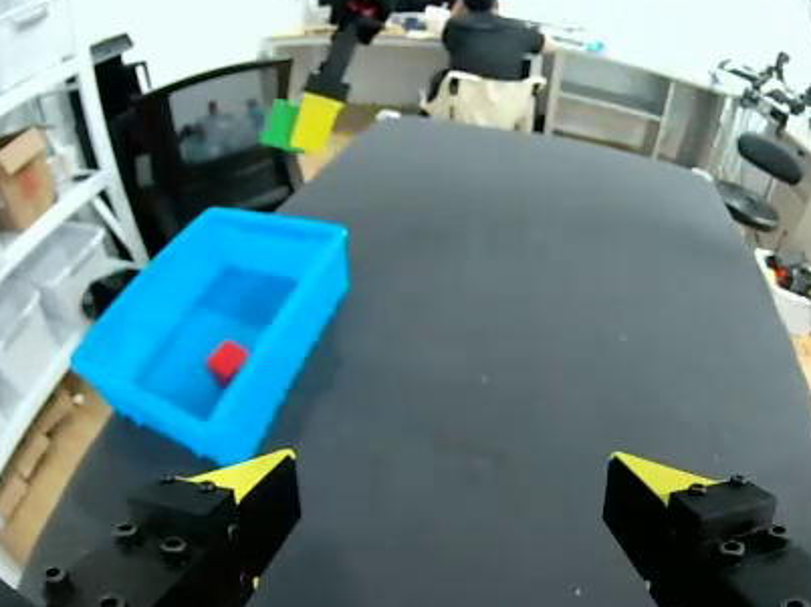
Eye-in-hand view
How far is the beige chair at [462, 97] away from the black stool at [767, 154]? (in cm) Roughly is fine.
128
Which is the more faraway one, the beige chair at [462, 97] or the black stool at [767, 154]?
beige chair
